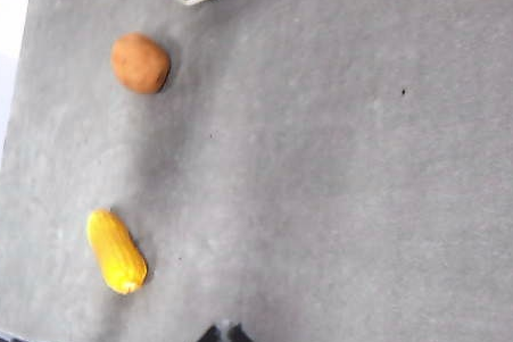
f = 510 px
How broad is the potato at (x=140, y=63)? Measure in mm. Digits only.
75

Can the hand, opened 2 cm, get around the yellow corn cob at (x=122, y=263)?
no

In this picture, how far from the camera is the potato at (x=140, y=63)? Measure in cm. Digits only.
59

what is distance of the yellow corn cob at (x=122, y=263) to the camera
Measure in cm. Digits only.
57

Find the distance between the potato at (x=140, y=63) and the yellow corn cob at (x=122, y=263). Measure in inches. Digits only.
9

